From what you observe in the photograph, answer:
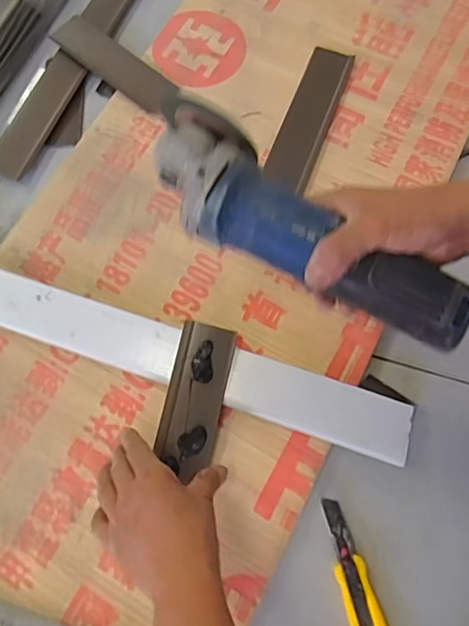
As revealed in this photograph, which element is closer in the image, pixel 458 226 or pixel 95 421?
pixel 458 226

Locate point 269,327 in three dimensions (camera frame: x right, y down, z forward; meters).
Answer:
(0.040, 0.012, 0.603)

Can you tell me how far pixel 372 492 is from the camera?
0.58m

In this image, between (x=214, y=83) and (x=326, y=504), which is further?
(x=214, y=83)

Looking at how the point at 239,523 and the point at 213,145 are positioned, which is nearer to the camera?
the point at 213,145

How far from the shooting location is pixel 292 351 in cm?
59.5

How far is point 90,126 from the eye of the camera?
2.203ft

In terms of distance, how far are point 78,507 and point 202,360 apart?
0.625 ft

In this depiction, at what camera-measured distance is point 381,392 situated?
56.9 centimetres

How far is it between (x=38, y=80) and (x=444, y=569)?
755mm

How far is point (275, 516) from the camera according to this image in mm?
563

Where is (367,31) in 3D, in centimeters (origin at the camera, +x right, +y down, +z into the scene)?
(19.2, -40.2, 68.5)

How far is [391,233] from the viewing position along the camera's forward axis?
0.35 metres

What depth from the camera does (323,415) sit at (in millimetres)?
569

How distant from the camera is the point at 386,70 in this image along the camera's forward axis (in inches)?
26.04

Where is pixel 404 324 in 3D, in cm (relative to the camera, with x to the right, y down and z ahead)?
(12.3, 0.5, 38.3)

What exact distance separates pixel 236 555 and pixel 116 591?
0.391 feet

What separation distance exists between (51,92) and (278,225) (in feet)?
1.60

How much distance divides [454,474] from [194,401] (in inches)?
10.81

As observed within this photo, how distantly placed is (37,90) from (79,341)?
36.5 centimetres

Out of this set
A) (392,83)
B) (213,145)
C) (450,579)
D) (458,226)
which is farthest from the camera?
(392,83)

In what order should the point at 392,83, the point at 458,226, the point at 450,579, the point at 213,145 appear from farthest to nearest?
the point at 392,83 > the point at 450,579 > the point at 213,145 > the point at 458,226

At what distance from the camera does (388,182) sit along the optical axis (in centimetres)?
63.0
